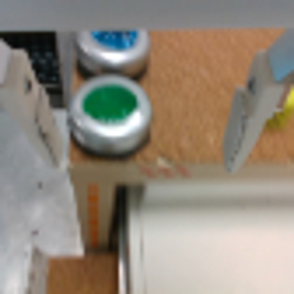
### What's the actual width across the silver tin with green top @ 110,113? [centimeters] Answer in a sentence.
The width across the silver tin with green top @ 110,113 works out to 6.6 centimeters.

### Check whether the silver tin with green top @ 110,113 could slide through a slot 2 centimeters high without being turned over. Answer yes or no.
no

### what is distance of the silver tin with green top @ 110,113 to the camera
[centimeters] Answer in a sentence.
The silver tin with green top @ 110,113 sits 28.9 centimeters from the camera.

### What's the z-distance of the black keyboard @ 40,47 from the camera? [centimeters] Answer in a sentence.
The black keyboard @ 40,47 sits 195.1 centimeters from the camera.

